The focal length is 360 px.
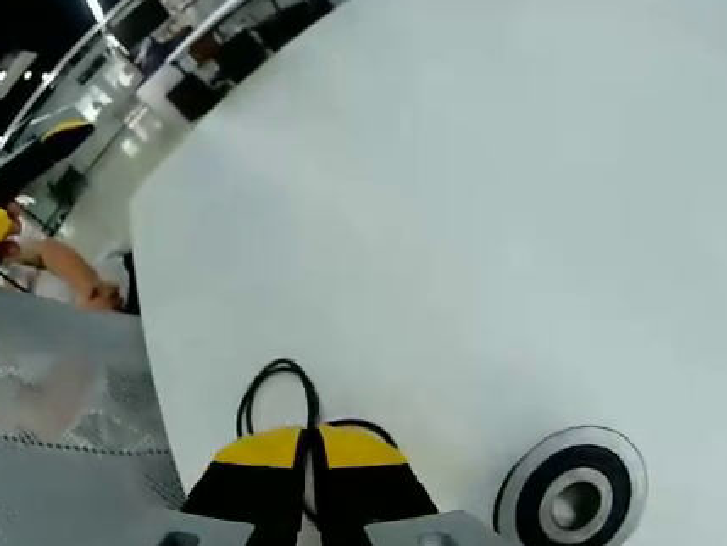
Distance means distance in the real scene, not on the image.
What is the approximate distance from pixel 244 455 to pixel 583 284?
4.75 inches

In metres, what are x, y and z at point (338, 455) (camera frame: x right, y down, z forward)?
(-0.005, 0.049, 0.088)

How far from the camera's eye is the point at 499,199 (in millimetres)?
147

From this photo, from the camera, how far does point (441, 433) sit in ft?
0.359

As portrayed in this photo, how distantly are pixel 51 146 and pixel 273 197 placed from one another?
0.592 feet

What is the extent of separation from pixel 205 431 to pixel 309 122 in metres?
0.233

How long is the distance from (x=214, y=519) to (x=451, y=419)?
82 millimetres

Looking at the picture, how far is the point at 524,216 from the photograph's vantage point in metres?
0.137

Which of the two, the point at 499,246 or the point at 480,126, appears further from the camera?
the point at 480,126

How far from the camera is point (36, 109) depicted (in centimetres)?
304.8

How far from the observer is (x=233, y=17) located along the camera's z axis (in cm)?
44.1

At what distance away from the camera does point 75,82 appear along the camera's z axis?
3.204 m

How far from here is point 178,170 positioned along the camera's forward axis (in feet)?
1.210

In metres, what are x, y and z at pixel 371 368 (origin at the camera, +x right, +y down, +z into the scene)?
(0.004, 0.037, 0.134)

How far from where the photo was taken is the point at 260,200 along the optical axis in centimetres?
23.6

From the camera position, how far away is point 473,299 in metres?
0.130

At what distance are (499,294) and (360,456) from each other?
0.248 ft

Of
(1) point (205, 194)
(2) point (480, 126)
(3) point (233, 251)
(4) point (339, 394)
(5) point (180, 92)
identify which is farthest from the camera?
(5) point (180, 92)

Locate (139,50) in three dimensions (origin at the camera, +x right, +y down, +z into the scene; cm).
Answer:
(-215.4, -222.7, 253.3)

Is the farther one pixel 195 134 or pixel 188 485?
pixel 195 134

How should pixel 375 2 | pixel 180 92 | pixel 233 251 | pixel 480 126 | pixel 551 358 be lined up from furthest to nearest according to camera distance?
pixel 180 92
pixel 375 2
pixel 233 251
pixel 480 126
pixel 551 358

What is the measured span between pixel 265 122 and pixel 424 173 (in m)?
0.206

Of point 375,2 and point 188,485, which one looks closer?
point 188,485
